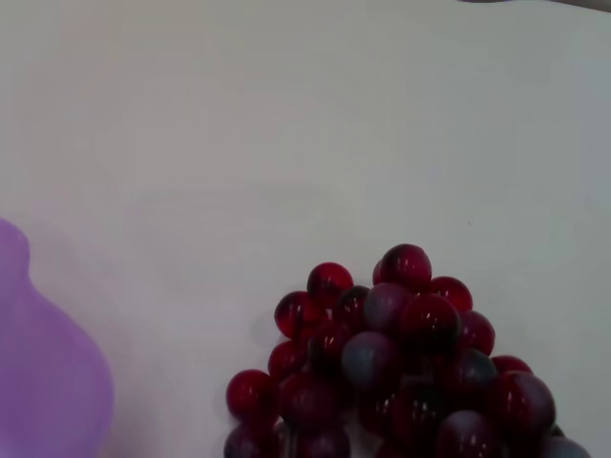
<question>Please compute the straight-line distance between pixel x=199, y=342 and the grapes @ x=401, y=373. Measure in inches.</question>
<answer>Approximately 3.9 inches</answer>
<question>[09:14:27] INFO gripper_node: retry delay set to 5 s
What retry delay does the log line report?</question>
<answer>5 s</answer>
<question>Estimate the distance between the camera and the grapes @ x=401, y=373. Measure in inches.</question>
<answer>Approximately 7.3 inches</answer>
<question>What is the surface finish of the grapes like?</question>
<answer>Smooth and glossy</answer>
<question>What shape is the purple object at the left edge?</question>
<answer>It has a smooth, curved outline, with a small rounded bump above a wider rounded part.</answer>
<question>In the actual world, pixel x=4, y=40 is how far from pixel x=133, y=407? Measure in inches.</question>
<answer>Approximately 11.0 inches</answer>
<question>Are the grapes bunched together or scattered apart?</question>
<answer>Bunched together</answer>
